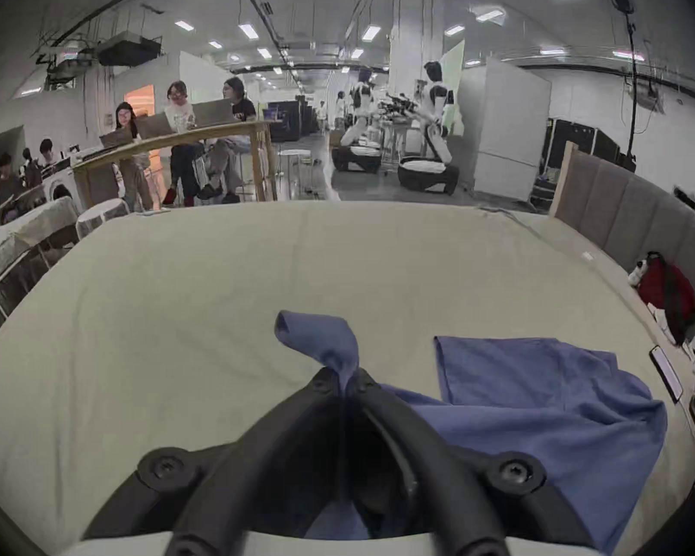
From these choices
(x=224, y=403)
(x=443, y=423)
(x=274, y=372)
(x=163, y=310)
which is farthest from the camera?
(x=163, y=310)

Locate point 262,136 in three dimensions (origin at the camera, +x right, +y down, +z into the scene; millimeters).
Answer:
(-766, -1265, 1880)

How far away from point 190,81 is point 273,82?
2548mm

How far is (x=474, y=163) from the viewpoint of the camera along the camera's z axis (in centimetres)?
253.3

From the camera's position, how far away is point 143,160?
1.688 metres

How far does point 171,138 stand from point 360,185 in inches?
78.90

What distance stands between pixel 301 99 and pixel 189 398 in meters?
8.082

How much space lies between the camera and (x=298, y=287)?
40.4 centimetres

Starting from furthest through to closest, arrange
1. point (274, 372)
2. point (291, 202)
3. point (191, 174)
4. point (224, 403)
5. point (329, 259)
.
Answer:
point (191, 174) > point (291, 202) > point (329, 259) > point (274, 372) > point (224, 403)

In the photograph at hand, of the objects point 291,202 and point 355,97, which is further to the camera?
point 355,97

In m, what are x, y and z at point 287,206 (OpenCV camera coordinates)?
(-0.186, -0.220, 0.720)

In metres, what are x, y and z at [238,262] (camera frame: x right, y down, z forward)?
(-0.216, -0.029, 0.456)

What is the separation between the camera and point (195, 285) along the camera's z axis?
0.390 metres

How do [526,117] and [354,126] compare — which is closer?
[526,117]

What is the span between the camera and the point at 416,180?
8.228 ft

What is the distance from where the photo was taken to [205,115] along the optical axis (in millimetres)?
1335

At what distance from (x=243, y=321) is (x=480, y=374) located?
33.1 centimetres

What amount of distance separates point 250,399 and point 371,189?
261.8cm

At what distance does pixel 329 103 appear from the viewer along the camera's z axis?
614.7cm

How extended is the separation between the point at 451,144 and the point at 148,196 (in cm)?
385.5

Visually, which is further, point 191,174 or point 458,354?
point 191,174

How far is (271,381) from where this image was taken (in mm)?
261

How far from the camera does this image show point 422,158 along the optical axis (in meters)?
2.632
